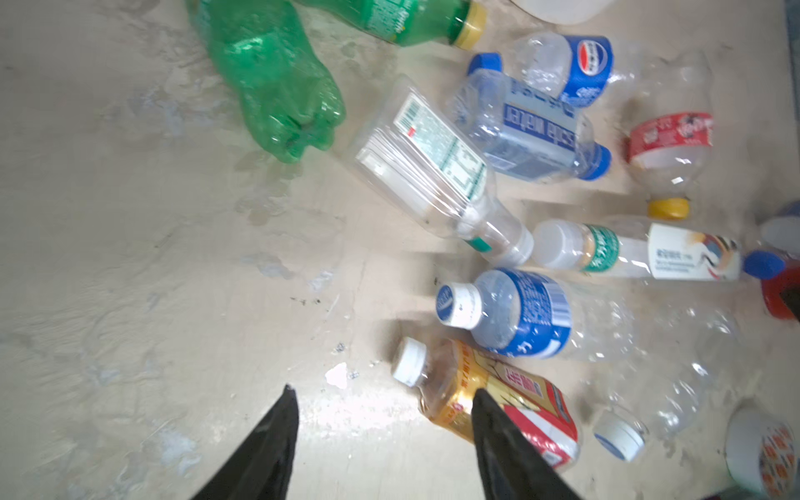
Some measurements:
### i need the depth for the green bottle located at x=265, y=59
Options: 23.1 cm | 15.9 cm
15.9 cm

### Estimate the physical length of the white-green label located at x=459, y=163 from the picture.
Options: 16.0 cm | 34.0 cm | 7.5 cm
7.5 cm

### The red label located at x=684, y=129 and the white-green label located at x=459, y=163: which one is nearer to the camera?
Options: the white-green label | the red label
the white-green label

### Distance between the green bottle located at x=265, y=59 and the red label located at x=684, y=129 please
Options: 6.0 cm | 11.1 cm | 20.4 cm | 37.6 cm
37.6 cm

